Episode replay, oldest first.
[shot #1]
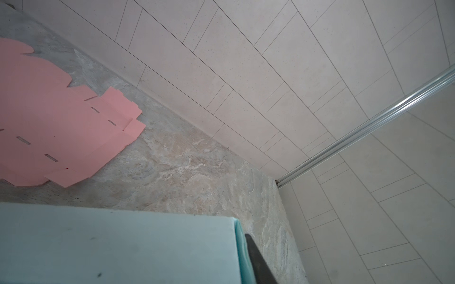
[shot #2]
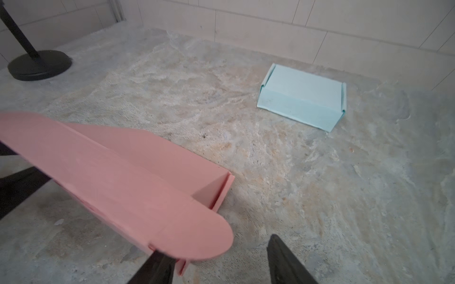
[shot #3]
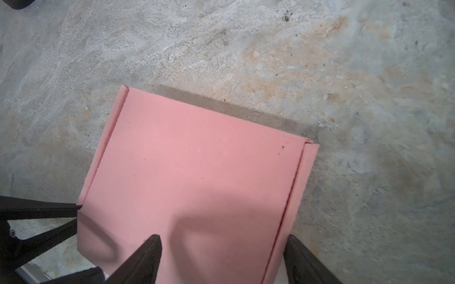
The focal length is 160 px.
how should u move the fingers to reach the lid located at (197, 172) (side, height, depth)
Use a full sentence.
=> Go 1.4 centimeters to the left, 2.8 centimeters up and 3.0 centimeters forward.
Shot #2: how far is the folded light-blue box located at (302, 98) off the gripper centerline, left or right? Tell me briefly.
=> Should be 16.0 centimeters to the right.
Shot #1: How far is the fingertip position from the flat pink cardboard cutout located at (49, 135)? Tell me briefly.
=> roughly 37.5 centimeters
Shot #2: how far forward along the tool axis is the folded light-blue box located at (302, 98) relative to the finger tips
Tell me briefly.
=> 24.5 centimeters more.
